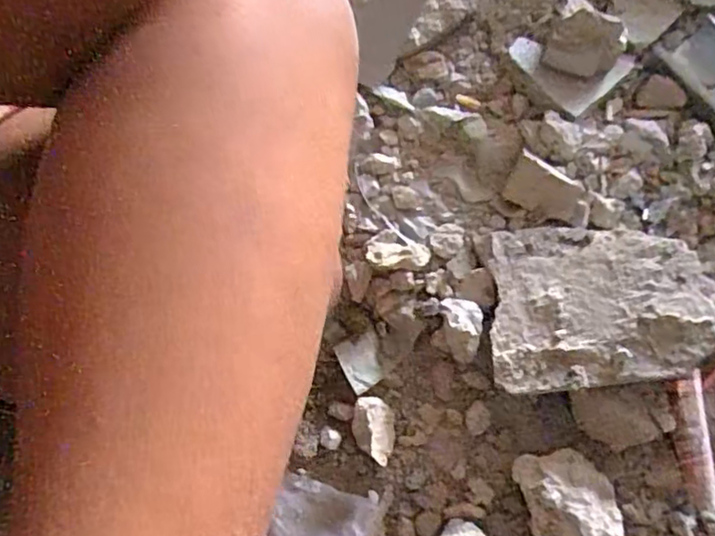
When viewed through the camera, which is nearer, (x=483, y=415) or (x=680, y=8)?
(x=483, y=415)

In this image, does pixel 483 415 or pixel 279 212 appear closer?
pixel 279 212

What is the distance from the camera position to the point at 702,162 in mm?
600

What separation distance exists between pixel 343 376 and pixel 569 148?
31.3 cm

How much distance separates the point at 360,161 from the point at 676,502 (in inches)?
16.89

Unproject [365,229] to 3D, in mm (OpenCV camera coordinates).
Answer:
(8, -38, 611)

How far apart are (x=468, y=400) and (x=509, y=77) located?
33.3 cm

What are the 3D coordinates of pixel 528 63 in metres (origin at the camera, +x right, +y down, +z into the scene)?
(0.175, -0.209, 0.631)

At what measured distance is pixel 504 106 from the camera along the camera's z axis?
0.634 m

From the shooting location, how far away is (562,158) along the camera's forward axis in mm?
614

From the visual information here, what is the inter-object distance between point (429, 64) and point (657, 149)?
0.246m

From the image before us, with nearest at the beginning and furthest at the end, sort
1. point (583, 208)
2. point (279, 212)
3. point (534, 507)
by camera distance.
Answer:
point (279, 212), point (534, 507), point (583, 208)

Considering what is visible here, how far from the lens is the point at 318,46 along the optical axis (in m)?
0.172

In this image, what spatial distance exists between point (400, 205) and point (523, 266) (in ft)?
0.455

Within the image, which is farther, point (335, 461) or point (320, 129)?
point (335, 461)

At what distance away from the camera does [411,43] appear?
2.121 ft

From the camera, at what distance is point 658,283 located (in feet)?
1.757

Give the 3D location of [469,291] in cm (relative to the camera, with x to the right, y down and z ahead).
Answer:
(10.5, 2.2, 57.9)

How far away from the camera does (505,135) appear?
0.622 meters

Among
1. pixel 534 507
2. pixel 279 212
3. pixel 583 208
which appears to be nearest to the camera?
pixel 279 212

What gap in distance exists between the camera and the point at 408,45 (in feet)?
2.113

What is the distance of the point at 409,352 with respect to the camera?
1.911 ft

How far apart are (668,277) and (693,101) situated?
0.223 m
